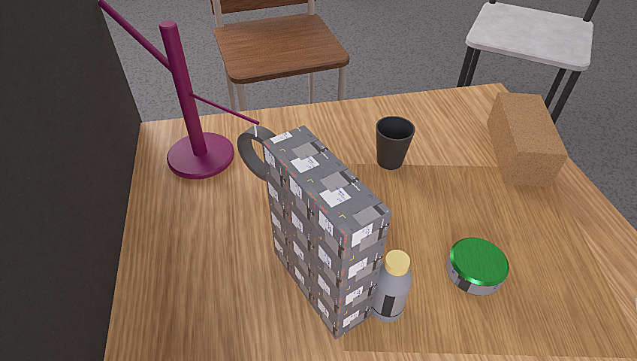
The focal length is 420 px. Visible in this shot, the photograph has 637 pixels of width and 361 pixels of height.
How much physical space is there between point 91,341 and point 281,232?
269mm

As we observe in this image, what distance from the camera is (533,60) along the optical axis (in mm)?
1548

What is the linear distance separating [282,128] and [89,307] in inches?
19.59

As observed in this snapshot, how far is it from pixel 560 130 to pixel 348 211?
1.91m

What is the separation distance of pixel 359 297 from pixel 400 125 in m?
0.38

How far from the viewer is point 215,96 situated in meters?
2.13

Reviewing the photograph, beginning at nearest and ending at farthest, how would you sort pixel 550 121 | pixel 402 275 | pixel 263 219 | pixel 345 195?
pixel 345 195 < pixel 402 275 < pixel 263 219 < pixel 550 121

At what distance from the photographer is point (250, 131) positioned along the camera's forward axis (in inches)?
26.55

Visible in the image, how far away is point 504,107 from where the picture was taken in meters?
0.81

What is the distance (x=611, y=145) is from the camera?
74.41 inches

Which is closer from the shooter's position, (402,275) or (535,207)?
(402,275)

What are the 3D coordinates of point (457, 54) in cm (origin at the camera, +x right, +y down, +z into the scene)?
(81.2, -73.3, 245.3)

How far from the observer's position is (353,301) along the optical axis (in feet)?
1.71

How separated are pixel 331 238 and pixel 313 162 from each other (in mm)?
92

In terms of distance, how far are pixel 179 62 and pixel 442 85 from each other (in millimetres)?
1813

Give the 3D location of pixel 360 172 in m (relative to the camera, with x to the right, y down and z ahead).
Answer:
(0.079, -0.015, 0.796)

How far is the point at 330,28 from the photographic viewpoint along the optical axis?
2.68m

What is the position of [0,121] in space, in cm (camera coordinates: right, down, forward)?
(-29.6, -5.5, 39.2)

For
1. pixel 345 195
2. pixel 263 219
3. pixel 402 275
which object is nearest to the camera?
pixel 345 195

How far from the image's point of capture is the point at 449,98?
96.9cm

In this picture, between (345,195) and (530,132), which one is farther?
(530,132)

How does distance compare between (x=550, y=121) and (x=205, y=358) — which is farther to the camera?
(x=550, y=121)

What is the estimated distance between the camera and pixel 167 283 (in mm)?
628
